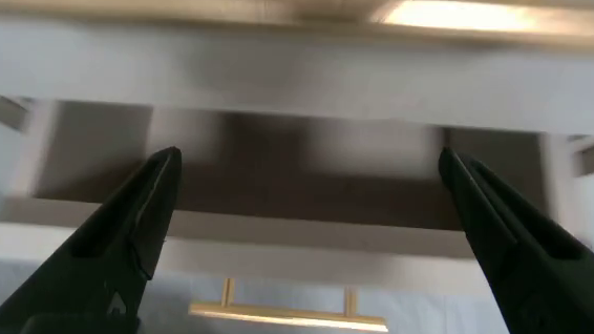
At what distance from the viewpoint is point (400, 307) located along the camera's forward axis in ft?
2.045

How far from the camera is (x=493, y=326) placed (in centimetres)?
62.6

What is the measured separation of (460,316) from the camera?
24.53 inches

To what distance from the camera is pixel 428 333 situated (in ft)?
2.016
